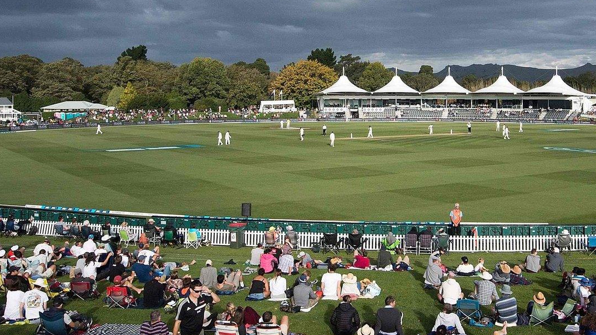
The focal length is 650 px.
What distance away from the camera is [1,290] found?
1420cm

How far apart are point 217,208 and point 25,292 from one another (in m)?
15.4

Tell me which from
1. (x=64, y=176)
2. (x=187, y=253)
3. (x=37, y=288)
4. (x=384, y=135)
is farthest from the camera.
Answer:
(x=384, y=135)

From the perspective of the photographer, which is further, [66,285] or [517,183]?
[517,183]

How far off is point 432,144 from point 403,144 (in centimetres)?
248

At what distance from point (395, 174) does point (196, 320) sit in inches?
1122

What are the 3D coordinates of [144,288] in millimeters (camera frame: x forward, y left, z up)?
(13224, 3116, -2440)

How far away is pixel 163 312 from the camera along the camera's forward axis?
12693mm

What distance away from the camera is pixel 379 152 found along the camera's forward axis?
163 feet

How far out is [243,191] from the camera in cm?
3168

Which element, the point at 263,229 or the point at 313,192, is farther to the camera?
the point at 313,192

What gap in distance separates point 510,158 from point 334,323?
36997mm

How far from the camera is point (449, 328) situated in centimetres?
1046

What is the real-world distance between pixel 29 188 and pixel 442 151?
1206 inches

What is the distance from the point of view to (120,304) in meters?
13.0

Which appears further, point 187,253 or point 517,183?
point 517,183

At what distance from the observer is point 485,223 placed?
24.1 m

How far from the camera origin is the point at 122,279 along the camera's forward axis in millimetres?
13908

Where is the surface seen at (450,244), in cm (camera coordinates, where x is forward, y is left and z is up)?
(2062, -469, -236)

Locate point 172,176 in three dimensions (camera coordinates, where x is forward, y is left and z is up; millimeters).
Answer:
(36653, 7132, -475)

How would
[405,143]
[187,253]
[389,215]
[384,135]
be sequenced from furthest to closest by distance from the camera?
[384,135]
[405,143]
[389,215]
[187,253]

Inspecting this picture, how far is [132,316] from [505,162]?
34.9 meters

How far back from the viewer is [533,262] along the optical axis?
1679cm
